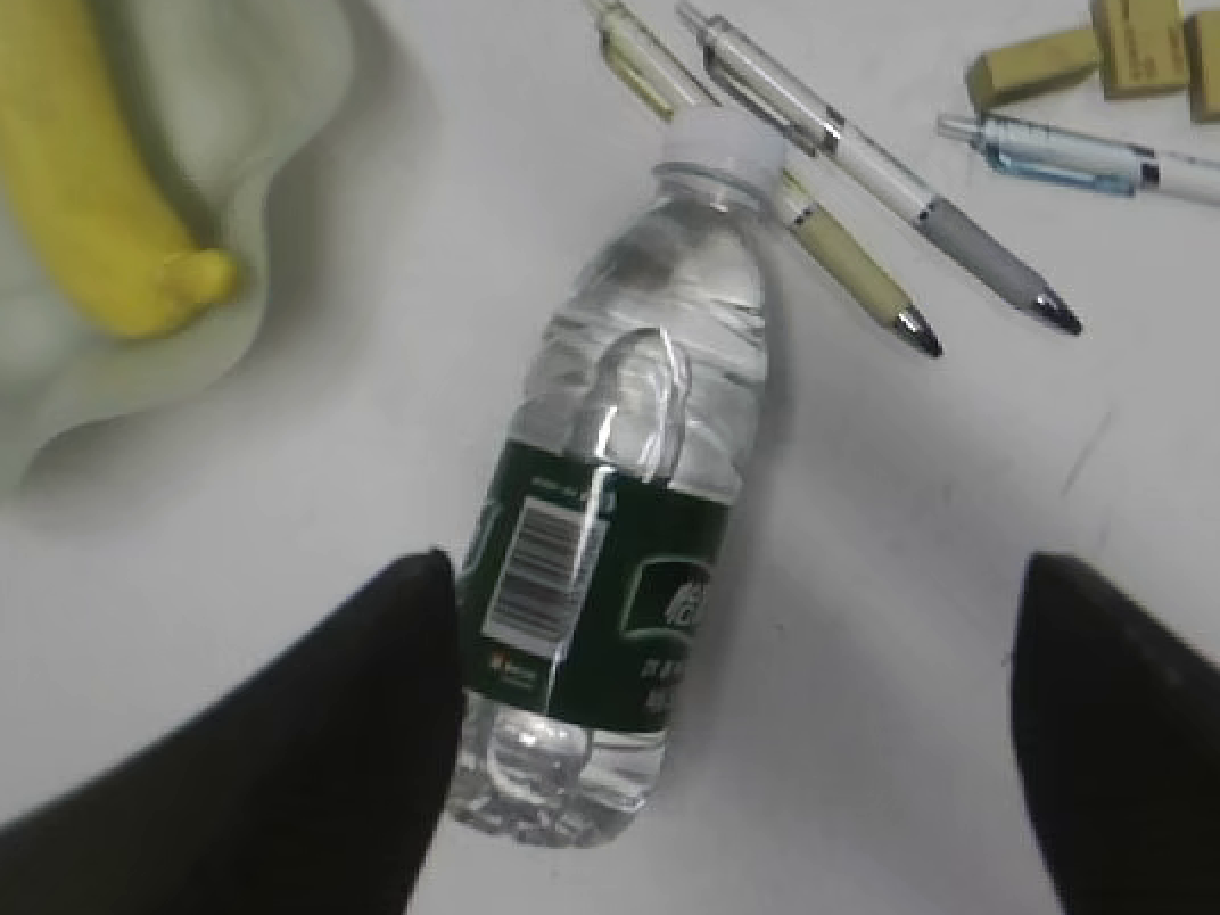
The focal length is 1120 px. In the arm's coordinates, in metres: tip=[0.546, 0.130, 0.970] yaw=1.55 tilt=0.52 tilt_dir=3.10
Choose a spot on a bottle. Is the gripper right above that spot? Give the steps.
Bottle: at (620, 556)
Where the gripper would land: (714, 576)
Error right in the picture ≈ -0.021 m
Error up in the picture ≈ 0.006 m
Picture right, in the arm's axes = (cos(yaw), sin(yaw)) = (cos(1.55), sin(1.55)) = (0.021, 1.000)
Picture up, in the arm's axes = (-sin(yaw), cos(yaw)) = (-1.000, 0.021)
Move = error right × picture right + error up × picture up = -0.021 × (0.021, 1.000) + 0.006 × (-1.000, 0.021) = (-0.006, -0.021) m
Goal = tip + move = (0.546, 0.130) + (-0.006, -0.021) = (0.540, 0.109) m
Distance to move = √((-0.006)² + (-0.021)²) = 0.022 m
Lined up (within 0.02 m)? 0.022 ≥ 0.02, so no
